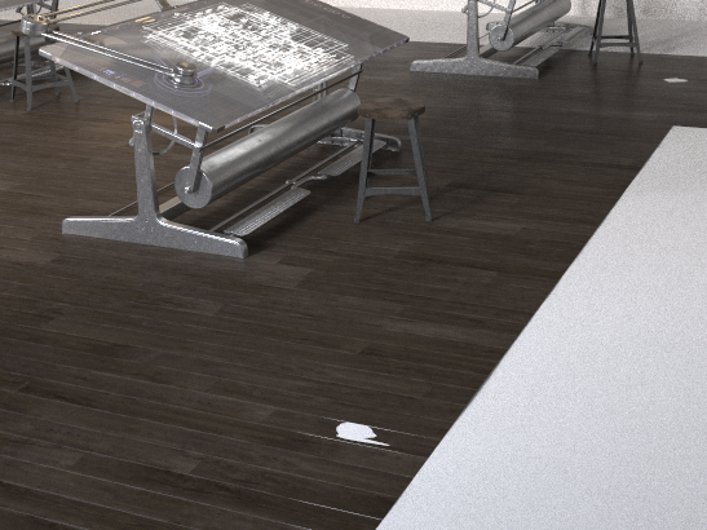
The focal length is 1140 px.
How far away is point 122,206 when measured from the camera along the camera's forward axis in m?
5.74

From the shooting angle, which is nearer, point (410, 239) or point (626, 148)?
point (410, 239)

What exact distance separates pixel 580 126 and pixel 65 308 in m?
3.49

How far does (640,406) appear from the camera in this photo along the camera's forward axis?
3.67m

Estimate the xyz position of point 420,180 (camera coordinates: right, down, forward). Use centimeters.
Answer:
(31, -39, 531)

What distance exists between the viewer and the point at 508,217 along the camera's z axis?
535cm

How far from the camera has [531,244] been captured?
197 inches

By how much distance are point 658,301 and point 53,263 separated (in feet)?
8.43

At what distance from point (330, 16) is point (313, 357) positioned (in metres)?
2.81

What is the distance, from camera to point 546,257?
15.9ft

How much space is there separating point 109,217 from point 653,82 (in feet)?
13.8

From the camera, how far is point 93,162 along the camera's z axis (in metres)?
6.49

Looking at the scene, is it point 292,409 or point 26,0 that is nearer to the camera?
point 292,409

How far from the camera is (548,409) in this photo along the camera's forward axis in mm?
3680

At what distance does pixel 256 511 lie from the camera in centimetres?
324

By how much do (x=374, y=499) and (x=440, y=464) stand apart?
0.26 meters

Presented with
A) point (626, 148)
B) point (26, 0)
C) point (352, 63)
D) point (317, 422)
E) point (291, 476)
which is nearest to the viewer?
point (291, 476)

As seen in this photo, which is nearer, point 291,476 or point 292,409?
point 291,476

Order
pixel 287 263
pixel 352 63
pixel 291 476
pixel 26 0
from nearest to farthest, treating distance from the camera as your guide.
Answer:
pixel 291 476
pixel 287 263
pixel 352 63
pixel 26 0

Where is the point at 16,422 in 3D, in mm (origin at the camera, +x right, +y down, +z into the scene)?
(-1076, 496, 3763)

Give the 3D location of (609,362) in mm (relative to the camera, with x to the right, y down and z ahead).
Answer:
(881, 334, 3955)

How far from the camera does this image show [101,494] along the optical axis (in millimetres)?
3353

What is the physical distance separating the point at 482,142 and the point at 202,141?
2125 millimetres
